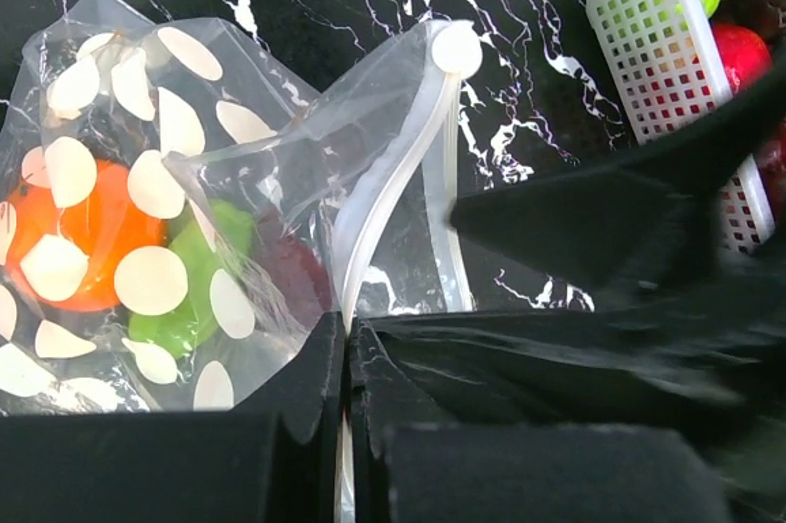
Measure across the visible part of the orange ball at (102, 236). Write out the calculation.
True span ~ 6.5 cm
Edges: (14, 236), (163, 236)
Span in the image = 163 - 14 = 149 px
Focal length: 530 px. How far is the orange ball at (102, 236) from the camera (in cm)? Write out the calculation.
Depth = focal length * true span / span in the image = 530 * 6.5 / 149 = 23.1 cm
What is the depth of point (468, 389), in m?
0.137
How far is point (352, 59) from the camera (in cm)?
34.7
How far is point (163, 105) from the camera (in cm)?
22.8
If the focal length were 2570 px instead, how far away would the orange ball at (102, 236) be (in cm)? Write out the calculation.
Depth = focal length * true span / span in the image = 2570 * 6.5 / 149 = 112.1 cm
